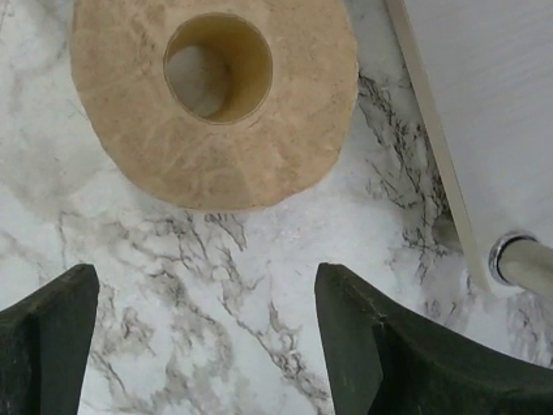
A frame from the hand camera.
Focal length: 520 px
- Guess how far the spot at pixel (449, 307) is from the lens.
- The depth is 35.9 cm.
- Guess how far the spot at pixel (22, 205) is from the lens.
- The depth is 28.5 cm.
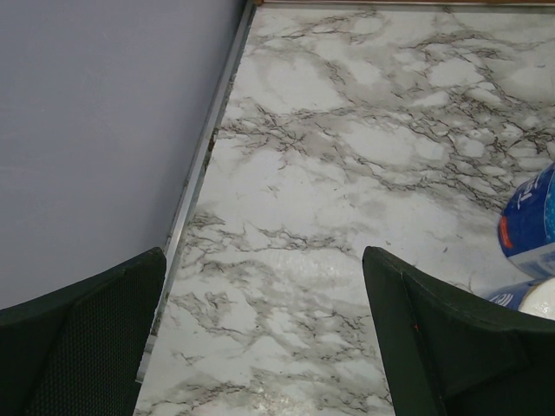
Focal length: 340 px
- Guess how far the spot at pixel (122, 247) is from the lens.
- The depth is 35.7 cm.
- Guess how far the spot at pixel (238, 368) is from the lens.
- The depth is 33.5 cm.
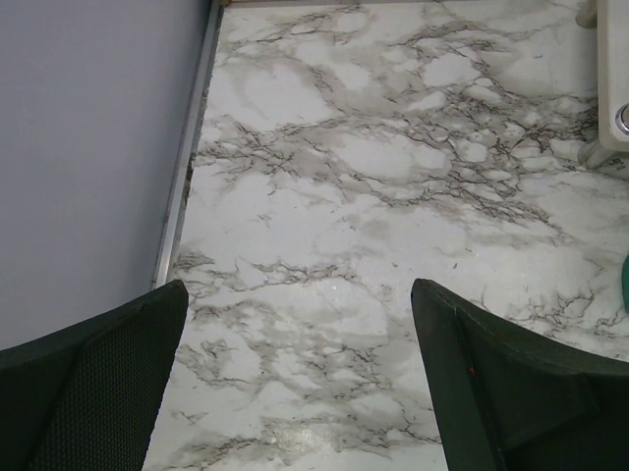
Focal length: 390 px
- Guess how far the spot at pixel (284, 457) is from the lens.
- The depth is 33.5 cm.
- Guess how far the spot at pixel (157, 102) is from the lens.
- The depth is 40.0 cm.
